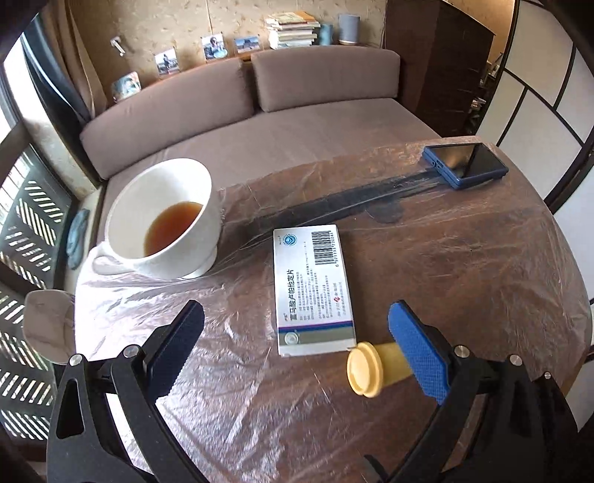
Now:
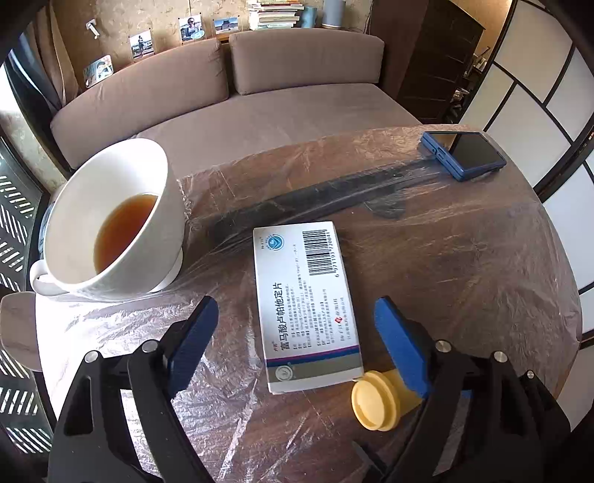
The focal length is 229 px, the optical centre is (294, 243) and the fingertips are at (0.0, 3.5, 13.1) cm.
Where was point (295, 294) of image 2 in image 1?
[303, 278]
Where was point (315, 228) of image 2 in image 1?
[322, 229]
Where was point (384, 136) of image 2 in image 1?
[387, 153]
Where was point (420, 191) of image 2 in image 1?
[418, 200]
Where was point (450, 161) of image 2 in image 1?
[447, 172]
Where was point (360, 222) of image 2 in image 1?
[361, 226]
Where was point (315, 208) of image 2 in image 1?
[324, 215]
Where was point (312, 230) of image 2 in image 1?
[320, 231]
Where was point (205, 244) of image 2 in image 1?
[236, 242]
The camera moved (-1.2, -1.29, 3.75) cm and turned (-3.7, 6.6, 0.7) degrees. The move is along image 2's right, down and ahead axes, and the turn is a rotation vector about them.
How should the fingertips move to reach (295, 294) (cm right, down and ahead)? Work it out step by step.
Match in image 1: (303, 278)
Lens distortion: small
Corrected for the turn = (303, 278) rotated by (3.7, -6.6, -0.7) degrees = (277, 263)
Disparity in y = 263 - 294 = -31 px
Pixels from centre = 263 - 243 = 20 px
Depth = (focal length × move down - pixels from centre × move ahead) / disparity = (229 × (-1.29) - 20 × 3.75) / (-31) = (-295.41 - 75) / (-31) = -370.41 / (-31) = 11.9 cm
Right of the camera = (x - centre x) × depth / focal length = (295 - 294) × 11.9 / 229 = 0.1 cm
Down from the camera = (y - centre y) × depth / focal length = (294 - 243) × 11.9 / 229 = 2.7 cm
From the fingertips = (right, down, depth) - fingertips = (0.1, 2.7, 11.9) - (0.0, 3.5, 13.1) = (0.1, -0.8, -1.2) cm
Between the fingers? maybe
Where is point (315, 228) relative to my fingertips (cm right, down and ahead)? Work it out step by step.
Match in image 1: (322, 229)
Lens distortion: small
Corrected for the turn = (322, 229) rotated by (3.7, -6.6, -0.7) degrees = (295, 214)
Disparity in x = 295 - 315 = -20 px
Pixels from centre = 295 - 294 = 1 px
Depth = (focal length × move right - pixels from centre × move ahead) / disparity = (229 × (-1.2) - 1 × 3.75) / (-20) = (-274.8 - 3.75) / (-20) = -278.55 / (-20) = 13.9 cm
Right of the camera = (x - centre x) × depth / focal length = (315 - 294) × 13.9 / 229 = 1.3 cm
Down from the camera = (y - centre y) × depth / focal length = (228 - 243) × 13.9 / 229 = -0.9 cm
From the fingertips = (right, down, depth) - fingertips = (1.3, -0.9, 13.9) - (0.0, 3.5, 13.1) = (1.3, -4.4, 0.8) cm
Between the fingers? no
